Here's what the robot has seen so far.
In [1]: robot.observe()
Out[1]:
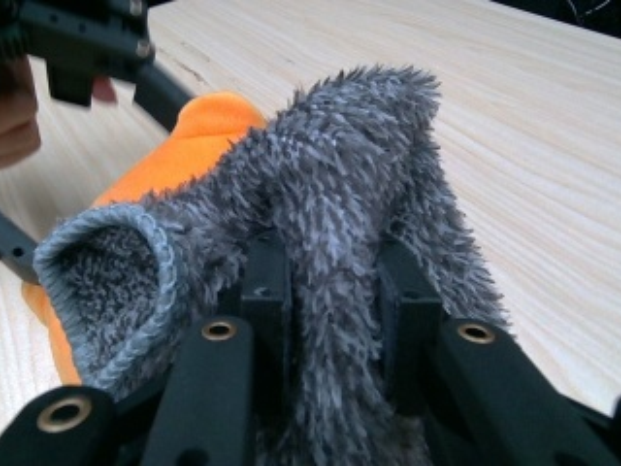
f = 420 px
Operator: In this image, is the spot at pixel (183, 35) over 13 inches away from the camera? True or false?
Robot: True.
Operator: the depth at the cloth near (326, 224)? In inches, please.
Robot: Approximately 3.3 inches.
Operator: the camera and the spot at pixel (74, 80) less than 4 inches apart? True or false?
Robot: False.
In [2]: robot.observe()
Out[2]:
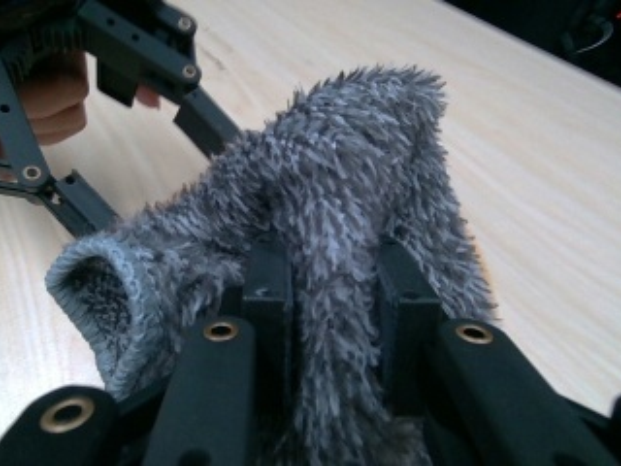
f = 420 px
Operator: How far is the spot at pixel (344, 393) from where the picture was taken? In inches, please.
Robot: Approximately 3.0 inches.
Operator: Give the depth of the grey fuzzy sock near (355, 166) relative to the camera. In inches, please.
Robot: Approximately 3.4 inches.
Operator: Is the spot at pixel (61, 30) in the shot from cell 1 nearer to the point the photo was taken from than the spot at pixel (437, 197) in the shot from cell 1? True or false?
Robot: False.
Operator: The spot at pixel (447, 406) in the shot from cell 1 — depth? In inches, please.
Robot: Approximately 2.5 inches.
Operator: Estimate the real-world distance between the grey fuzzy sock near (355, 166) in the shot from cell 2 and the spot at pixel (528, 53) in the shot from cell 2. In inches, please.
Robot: Approximately 19.6 inches.
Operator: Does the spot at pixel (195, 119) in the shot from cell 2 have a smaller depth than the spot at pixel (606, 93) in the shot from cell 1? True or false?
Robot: True.
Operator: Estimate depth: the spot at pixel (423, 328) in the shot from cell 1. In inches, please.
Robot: Approximately 2.9 inches.
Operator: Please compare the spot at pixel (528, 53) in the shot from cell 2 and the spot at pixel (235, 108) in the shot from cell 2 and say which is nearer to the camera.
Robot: The spot at pixel (235, 108) in the shot from cell 2.
